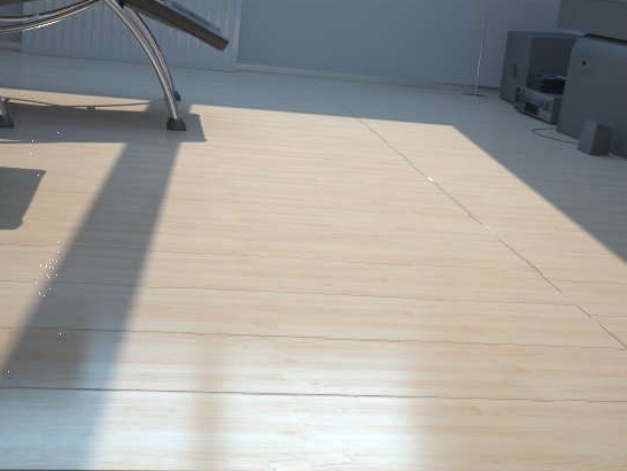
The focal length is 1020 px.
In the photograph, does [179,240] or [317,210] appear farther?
[317,210]

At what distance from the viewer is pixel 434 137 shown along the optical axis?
171 inches

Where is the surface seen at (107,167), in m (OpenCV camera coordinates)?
(-0.62, -0.21, 3.10)

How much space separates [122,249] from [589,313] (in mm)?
1036

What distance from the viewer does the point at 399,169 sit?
11.6ft

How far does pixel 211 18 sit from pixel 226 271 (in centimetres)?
384

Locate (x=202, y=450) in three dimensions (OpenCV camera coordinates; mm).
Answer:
(-151, 294, 1429)

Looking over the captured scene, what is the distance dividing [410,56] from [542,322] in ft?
14.0

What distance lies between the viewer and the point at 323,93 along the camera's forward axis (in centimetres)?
539

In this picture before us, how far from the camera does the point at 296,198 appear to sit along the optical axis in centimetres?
296

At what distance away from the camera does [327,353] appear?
71.7 inches

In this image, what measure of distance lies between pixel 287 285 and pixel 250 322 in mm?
251

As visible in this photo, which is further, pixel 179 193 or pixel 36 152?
pixel 36 152

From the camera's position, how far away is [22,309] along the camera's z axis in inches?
74.0

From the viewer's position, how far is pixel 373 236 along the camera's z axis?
263 cm

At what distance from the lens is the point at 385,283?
225 cm

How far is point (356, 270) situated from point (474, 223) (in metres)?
0.68

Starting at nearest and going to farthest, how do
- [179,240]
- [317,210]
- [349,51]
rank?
[179,240] < [317,210] < [349,51]

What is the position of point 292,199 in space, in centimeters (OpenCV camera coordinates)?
(-6, -10, 294)

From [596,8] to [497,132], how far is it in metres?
0.75

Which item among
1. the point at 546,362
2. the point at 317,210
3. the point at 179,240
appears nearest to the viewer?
the point at 546,362

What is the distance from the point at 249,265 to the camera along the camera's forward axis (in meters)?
2.28

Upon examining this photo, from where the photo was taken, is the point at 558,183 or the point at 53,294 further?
the point at 558,183
